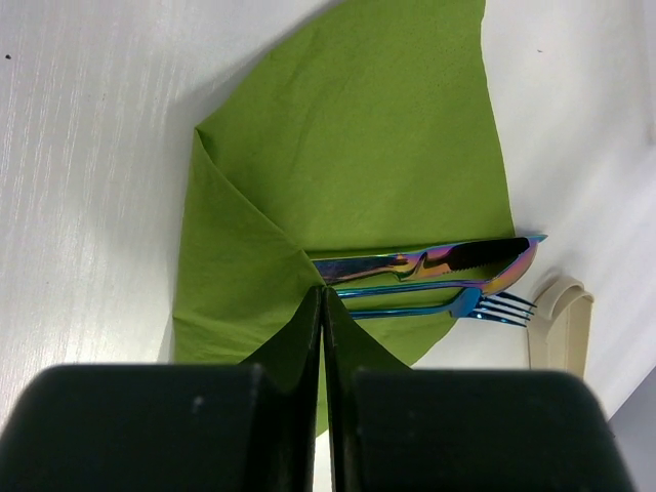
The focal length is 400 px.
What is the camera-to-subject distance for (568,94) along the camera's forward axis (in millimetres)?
200

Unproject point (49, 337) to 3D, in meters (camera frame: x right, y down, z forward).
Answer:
(-0.097, 0.031, 0.138)

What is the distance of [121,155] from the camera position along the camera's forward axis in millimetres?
120

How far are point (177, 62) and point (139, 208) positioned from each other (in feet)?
0.154

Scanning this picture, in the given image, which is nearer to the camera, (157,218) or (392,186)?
(157,218)

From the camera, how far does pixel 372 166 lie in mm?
166

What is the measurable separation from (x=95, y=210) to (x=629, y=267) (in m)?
0.405

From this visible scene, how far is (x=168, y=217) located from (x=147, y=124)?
0.032m

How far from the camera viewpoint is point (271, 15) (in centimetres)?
12.0

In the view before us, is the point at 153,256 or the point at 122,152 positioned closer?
the point at 122,152

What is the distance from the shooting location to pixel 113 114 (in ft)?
0.374

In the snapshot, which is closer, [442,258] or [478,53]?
[478,53]

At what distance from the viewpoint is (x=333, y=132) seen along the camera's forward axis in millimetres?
149

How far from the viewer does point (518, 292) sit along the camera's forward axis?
278mm

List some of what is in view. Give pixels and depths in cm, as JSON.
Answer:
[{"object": "iridescent utensils", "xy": [431, 261], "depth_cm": 20.9}]

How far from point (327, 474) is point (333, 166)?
111 millimetres

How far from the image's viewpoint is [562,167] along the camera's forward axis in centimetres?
22.8

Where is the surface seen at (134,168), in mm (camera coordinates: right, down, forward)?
(-60, -25, 124)
